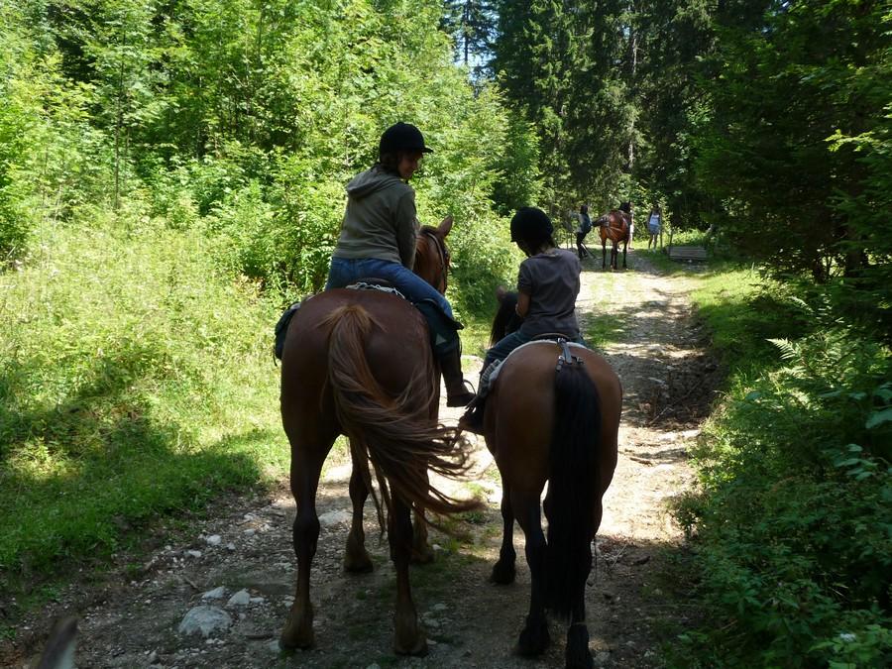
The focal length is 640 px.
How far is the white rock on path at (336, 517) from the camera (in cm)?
622.3
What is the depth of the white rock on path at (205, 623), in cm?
430.9
